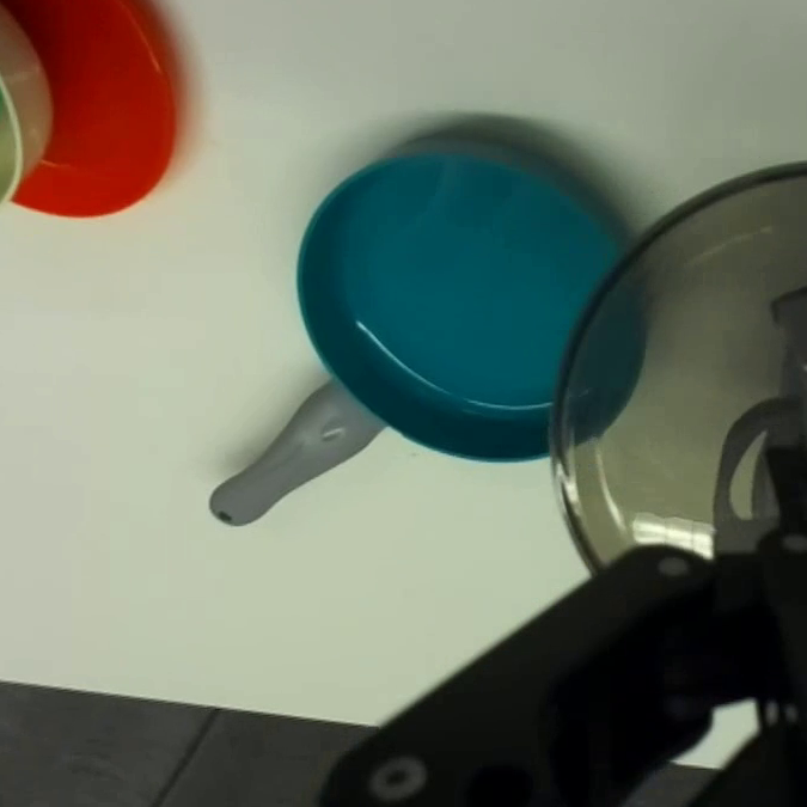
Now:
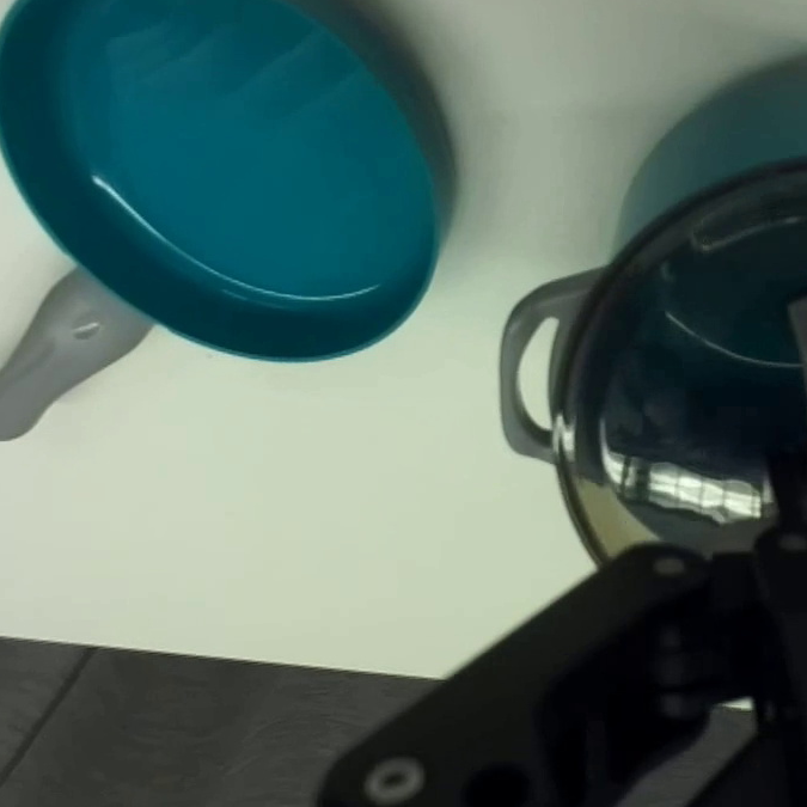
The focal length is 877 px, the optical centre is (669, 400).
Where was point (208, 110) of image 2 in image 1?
[453, 259]
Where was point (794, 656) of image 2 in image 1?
on the gripper
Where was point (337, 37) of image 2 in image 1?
[579, 209]
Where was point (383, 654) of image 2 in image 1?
hidden
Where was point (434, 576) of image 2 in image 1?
hidden
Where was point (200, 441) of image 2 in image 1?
[392, 528]
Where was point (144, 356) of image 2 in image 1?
[368, 455]
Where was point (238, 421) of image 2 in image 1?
[429, 510]
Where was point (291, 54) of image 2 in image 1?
[528, 216]
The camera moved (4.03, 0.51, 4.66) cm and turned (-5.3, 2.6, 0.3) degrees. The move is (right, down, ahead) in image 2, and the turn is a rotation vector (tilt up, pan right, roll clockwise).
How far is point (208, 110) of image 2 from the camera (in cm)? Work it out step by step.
In image 1: (453, 259)
Lens distortion: small
With the camera's turn undone = (453, 259) rotated by (5.3, -2.6, -0.3) degrees = (405, 173)
Shift in x = 405 - 208 = 197 px
Pixels from centre = 405 - 669 = -264 px
Depth = (focal length · move right - pixels from centre · move ahead) / shift = (877 · 4.03 - (-264) · 4.66) / 197 = (3534.31 - (-1230.24)) / 197 = 4764.55 / 197 = 24.2 cm
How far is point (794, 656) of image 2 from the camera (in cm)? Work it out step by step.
In image 1: it moves with the camera, so can't triangulate
Depth by eye ≈ 9.5 cm
